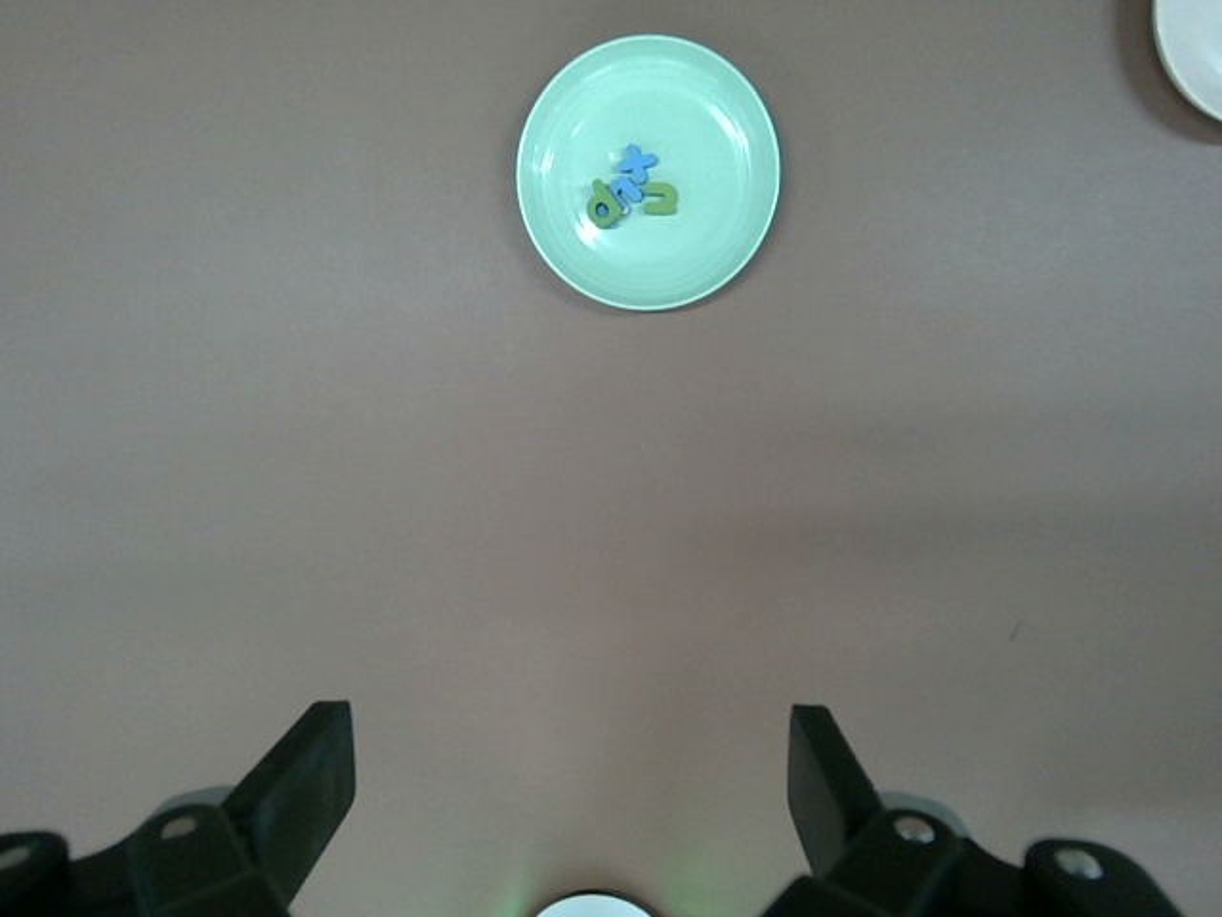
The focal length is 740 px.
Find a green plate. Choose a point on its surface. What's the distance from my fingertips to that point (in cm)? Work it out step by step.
Where the fingertips would meet: at (570, 746), depth ≈ 16.4 cm
Green plate: at (659, 94), depth ≈ 57.0 cm
Forward = object depth - fingertip depth = 57.0 - 16.4 = 40.6 cm
Right of the fingertips ≈ 4.3 cm
Down from the fingertips ≈ -35.0 cm
Straight-line distance = √(forward² + right² + down²) = √(40.6² + 4.3² + (-35.0)²) = 53.8 cm
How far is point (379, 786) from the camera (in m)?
0.683
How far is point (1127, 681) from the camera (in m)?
0.647
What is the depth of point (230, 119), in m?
0.587
